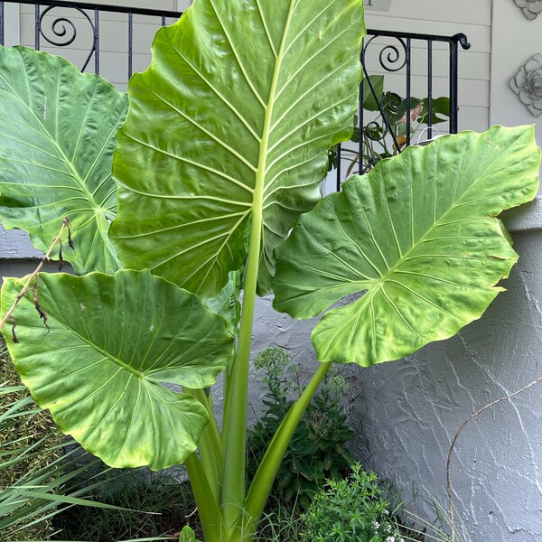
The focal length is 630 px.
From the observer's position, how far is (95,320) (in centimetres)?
127

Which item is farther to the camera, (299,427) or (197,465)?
(299,427)

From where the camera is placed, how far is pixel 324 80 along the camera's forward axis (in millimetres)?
1504

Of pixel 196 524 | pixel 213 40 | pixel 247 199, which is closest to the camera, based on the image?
pixel 213 40

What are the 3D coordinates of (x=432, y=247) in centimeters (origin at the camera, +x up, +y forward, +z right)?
(6, 151, 39)

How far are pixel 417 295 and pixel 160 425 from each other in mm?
649

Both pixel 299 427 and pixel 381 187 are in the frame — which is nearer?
pixel 381 187

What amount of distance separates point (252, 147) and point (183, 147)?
0.58 ft

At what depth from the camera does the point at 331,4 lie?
4.65ft

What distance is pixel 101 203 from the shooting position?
1.83m

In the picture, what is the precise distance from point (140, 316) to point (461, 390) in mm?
938

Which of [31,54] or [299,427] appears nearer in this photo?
[31,54]

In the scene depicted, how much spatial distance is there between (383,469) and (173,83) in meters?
1.50

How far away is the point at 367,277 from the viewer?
1.66m

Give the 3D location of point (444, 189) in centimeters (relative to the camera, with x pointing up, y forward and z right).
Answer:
(20, 153, 42)

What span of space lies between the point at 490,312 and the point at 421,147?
0.46m

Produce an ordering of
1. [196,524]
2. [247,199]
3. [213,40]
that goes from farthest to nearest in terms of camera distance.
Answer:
1. [196,524]
2. [247,199]
3. [213,40]

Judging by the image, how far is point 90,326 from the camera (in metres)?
1.26

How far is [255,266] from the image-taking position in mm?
1618

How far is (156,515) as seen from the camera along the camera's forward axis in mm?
2088

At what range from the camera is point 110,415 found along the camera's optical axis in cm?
124

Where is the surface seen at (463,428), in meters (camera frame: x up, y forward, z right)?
(-0.43, 1.71, 0.52)

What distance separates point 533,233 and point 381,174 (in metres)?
0.40
